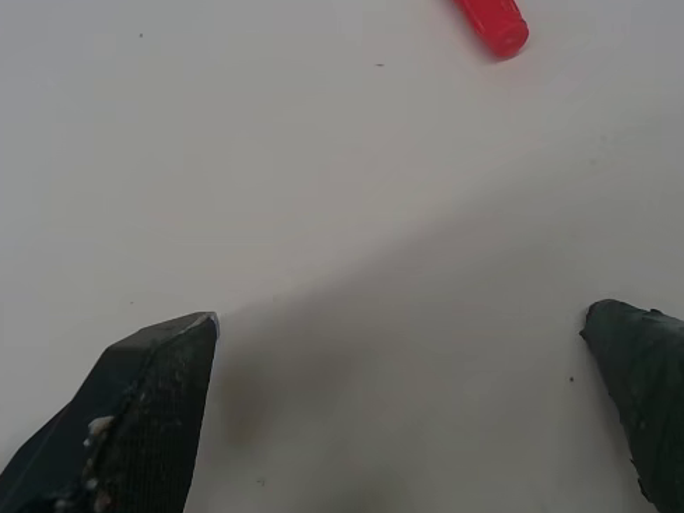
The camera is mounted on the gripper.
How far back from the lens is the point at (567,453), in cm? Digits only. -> 9.4
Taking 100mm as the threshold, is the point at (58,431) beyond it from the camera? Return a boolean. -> False
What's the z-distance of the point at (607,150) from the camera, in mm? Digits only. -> 115
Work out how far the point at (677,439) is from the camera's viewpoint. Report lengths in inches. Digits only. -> 2.8
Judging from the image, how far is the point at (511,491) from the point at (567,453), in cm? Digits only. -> 1.2
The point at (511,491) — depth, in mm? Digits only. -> 93
